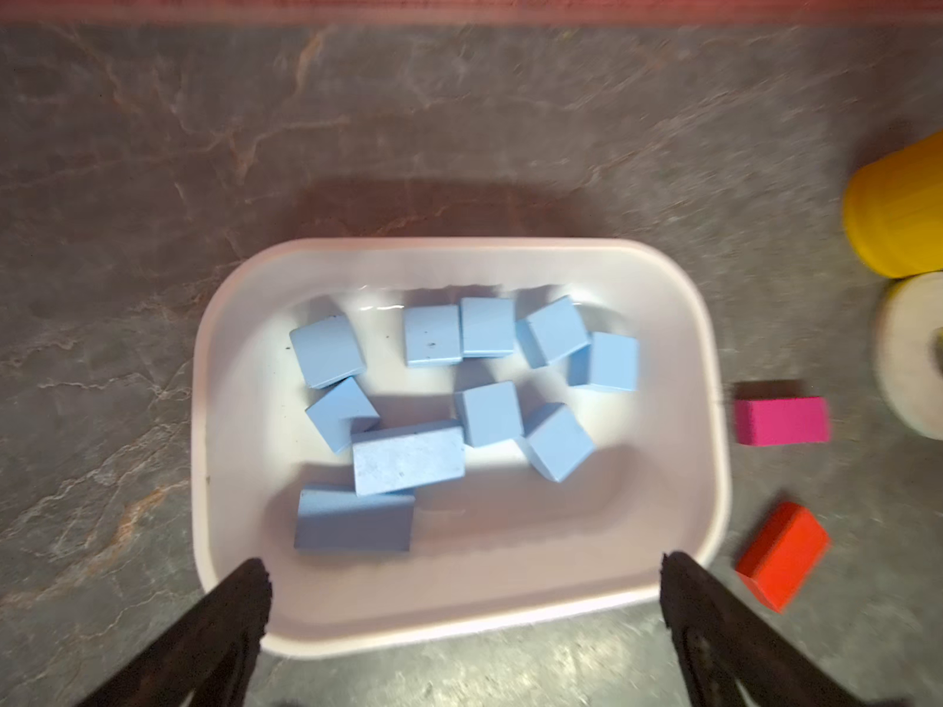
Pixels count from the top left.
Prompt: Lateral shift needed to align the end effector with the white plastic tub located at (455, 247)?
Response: Left 0.2 in

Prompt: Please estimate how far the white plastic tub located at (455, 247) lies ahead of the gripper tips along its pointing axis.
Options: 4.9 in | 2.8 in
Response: 4.9 in

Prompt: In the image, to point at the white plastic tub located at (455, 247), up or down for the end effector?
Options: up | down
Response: up

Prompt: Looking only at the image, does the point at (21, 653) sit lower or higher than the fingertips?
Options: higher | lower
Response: lower

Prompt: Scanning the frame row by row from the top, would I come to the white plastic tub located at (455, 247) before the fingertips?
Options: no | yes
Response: yes

